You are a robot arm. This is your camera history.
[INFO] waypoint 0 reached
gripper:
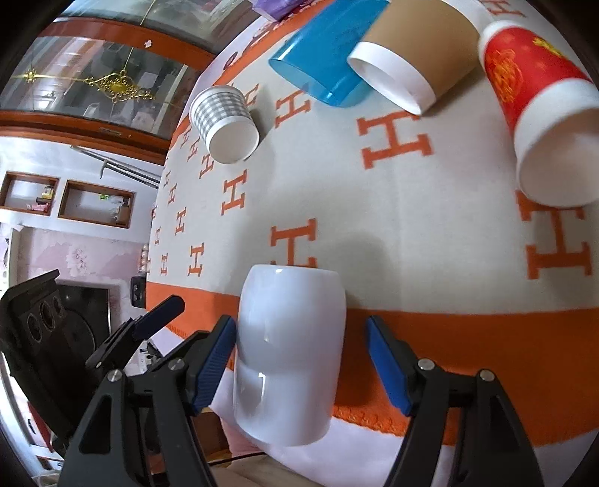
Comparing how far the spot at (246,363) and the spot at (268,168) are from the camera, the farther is the spot at (268,168).
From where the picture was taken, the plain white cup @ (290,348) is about nine centimetres away.
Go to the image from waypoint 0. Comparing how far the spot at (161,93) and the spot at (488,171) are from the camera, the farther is the spot at (161,93).
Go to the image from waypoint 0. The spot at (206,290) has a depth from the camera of twenty-five centimetres.
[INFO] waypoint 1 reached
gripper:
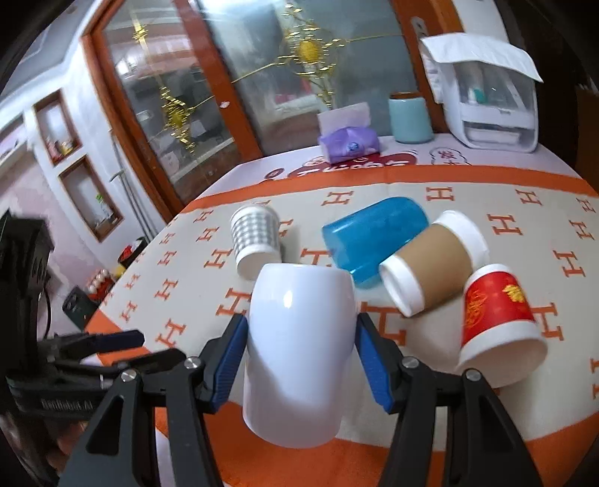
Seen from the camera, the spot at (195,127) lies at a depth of eighty-five centimetres.
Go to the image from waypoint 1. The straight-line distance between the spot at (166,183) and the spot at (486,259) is one hundred forty-two centimetres.
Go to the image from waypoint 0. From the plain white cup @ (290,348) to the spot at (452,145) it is thirteen centimetres.
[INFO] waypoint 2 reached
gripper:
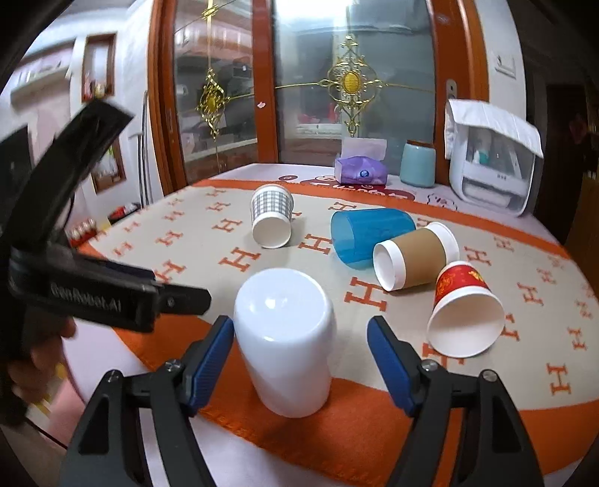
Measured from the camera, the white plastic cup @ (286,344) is nine centimetres away.
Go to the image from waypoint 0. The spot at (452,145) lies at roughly nine centimetres from the camera.
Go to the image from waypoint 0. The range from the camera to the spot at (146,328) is sixteen centimetres.
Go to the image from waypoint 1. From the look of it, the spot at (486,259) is fourteen centimetres from the camera.
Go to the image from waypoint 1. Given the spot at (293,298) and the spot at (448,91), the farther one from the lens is the spot at (448,91).
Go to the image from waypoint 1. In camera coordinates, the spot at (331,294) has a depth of ten centimetres.
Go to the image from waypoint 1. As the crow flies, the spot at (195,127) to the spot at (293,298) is one hundred nine centimetres.
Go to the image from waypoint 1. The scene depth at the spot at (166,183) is one hundred twelve centimetres.
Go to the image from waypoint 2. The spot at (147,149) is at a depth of one hundred ten centimetres.
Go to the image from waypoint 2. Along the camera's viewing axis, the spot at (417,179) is fifty-seven centimetres out.
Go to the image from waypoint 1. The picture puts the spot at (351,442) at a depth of twelve centimetres.
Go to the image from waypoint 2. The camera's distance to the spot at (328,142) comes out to seventy-eight centimetres.
